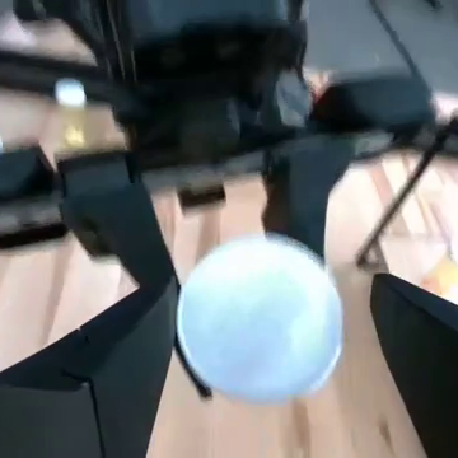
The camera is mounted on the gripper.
> With left and right reversed by mistake, which of the small white-capped bottle @ (70, 94) or the round white cap @ (260, 318) would be picked as 'the one on the left'?
the round white cap
> Is pulling the round white cap @ (260, 318) to the left in the photo a way to move it away from the small white-capped bottle @ (70, 94)?
no
> Cropping in from just one edge, from which edge, top or bottom, would the round white cap @ (260, 318) survive longer than the small white-capped bottle @ (70, 94)?
top
